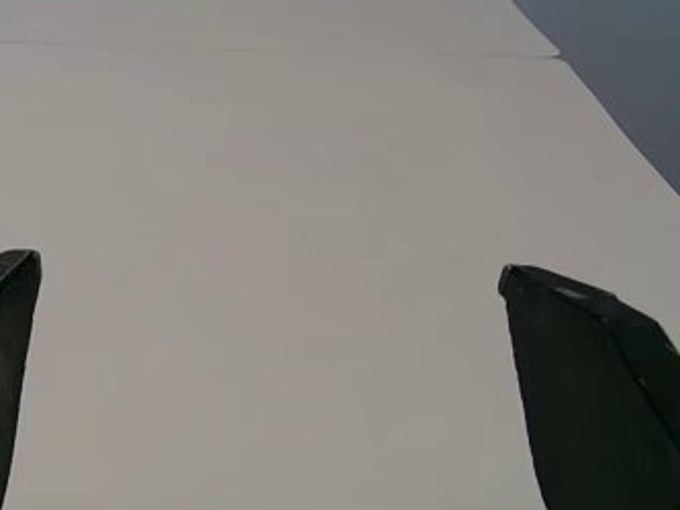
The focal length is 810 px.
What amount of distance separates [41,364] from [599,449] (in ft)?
0.702

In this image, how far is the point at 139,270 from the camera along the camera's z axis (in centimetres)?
30.9

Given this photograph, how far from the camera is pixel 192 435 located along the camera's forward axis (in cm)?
25.2

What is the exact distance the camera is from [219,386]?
27.0cm

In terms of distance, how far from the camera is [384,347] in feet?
0.962

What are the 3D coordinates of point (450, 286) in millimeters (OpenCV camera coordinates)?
(42, 12, 324)

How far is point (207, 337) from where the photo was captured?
28.7 centimetres

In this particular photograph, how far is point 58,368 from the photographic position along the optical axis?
267 mm

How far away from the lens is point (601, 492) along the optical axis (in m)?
0.100

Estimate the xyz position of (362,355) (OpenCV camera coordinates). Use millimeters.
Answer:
(7, 35, 289)

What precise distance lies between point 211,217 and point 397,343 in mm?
98

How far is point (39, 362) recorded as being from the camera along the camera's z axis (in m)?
0.268

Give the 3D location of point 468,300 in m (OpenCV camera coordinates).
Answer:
(0.048, 0.017, 0.319)

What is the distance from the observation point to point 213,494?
23.6cm

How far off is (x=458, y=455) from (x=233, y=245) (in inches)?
4.86

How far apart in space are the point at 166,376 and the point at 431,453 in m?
0.090

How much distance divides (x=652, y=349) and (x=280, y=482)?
16.4cm
